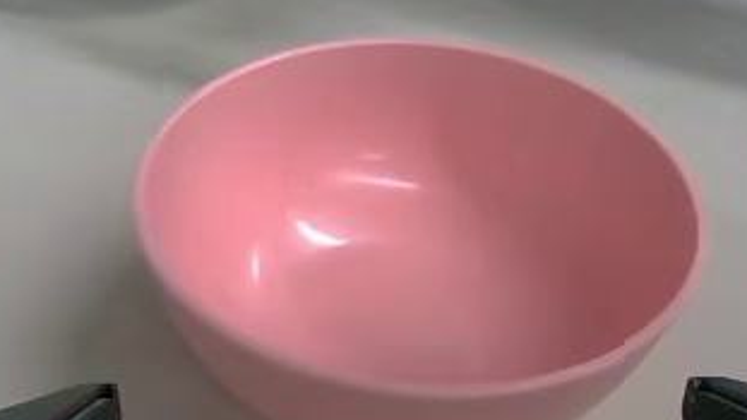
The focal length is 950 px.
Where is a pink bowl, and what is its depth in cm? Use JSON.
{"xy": [421, 248], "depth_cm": 27.5}
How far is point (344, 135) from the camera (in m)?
0.277
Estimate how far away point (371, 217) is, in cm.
28.2
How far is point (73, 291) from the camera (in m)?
0.270
